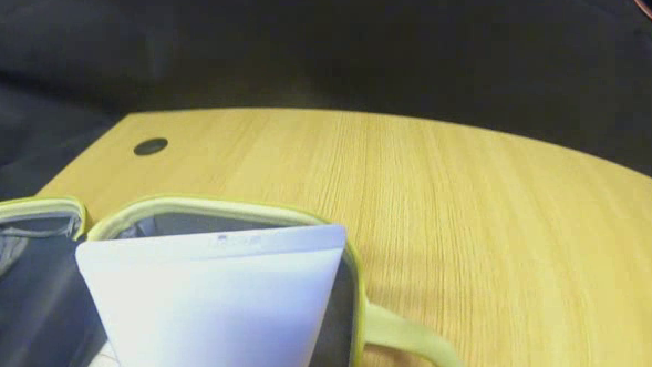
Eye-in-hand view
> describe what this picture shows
A flat white object sits over an open dark-lined case with yellow-green trim and a handle, on a light wood table against a black background.
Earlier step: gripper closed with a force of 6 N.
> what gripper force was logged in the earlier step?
6 N
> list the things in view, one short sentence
A wooden table, an open case with yellow-green edging and a strap handle, a flat white object, and a dark backdrop.
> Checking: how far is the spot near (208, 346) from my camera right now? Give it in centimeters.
roughly 6.7 cm
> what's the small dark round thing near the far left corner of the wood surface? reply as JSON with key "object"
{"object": "round black cable hole or cap in the tabletop"}
